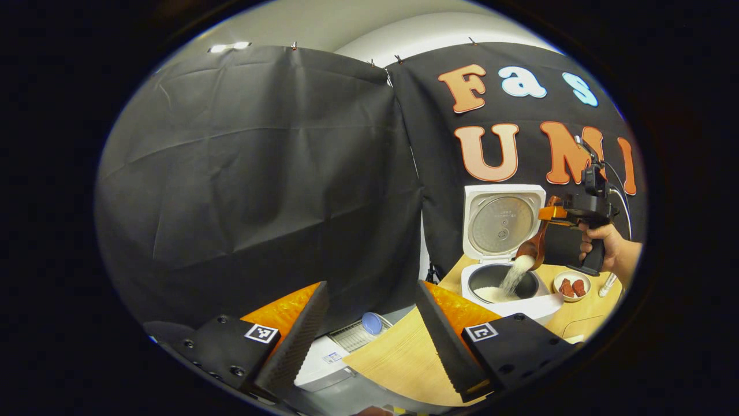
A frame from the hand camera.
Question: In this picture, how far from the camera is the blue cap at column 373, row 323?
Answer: 101.1cm

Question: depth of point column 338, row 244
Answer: 70.8cm

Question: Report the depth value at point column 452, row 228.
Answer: 102.0cm

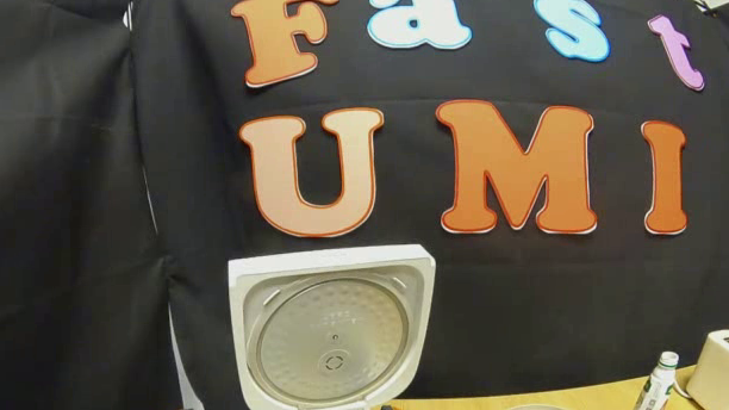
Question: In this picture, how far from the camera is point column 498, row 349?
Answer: 76.5cm

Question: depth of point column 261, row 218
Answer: 88.1cm

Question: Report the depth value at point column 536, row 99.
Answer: 74.0cm

